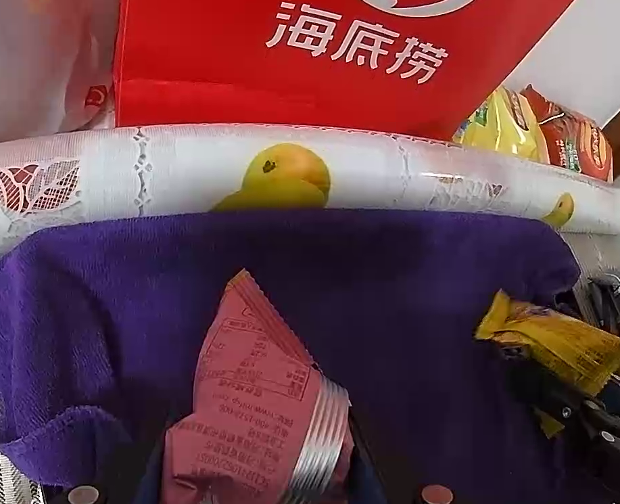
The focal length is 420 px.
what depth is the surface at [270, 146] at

The estimated depth of the surface at [270, 146] from the camera is 6.6 inches.

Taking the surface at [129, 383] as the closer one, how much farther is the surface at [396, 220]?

The depth of the surface at [396, 220] exceeds that of the surface at [129, 383] by 2.7 inches.

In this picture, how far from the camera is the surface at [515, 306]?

The distance between the lens and the surface at [515, 306] is 9.2 inches.

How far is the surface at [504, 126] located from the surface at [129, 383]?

The surface at [504, 126] and the surface at [129, 383] sit about 13.3 inches from each other.

